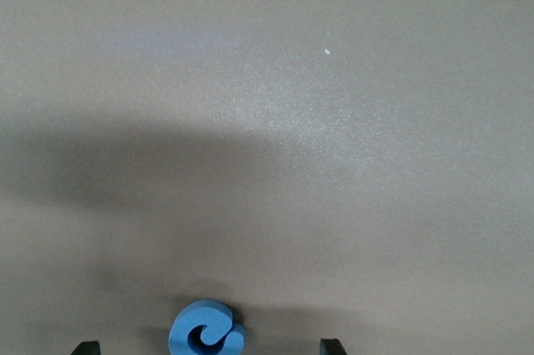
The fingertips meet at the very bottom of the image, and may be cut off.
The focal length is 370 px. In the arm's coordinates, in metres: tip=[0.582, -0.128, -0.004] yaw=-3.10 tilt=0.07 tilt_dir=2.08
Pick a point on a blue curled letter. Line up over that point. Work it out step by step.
Blue curled letter: at (205, 339)
Spot straight below the gripper: (211, 345)
Gap right in the picture: about -0.003 m
Gap up in the picture: about 0.006 m
Picture right, in the arm's axes = (cos(yaw), sin(yaw)) = (cos(-3.10), sin(-3.10)) = (-0.999, -0.042)
Picture up, in the arm's axes = (-sin(yaw), cos(yaw)) = (0.042, -0.999)
Move = gap right * picture right + gap up * picture up = -0.003 * (-0.999, -0.042) + 0.006 * (0.042, -0.999) = (0.003, -0.006) m
New position = tip + move = (0.582, -0.128) + (0.003, -0.006) = (0.585, -0.134) m
Length of the move = sqrt(0.003^2 + (-0.006)^2) = 0.007 m
Lined up to begin with (within 0.02 m)? 0.007 < 0.02, so yes
